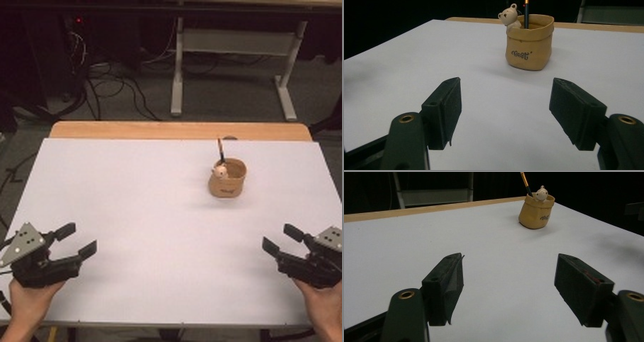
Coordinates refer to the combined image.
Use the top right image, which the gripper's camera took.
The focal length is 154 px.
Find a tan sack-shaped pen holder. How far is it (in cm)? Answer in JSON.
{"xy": [529, 42], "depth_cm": 24.1}
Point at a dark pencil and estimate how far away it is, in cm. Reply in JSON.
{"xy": [526, 12], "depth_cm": 26.2}
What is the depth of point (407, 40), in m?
0.51
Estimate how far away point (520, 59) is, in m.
0.27
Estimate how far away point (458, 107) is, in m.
0.10
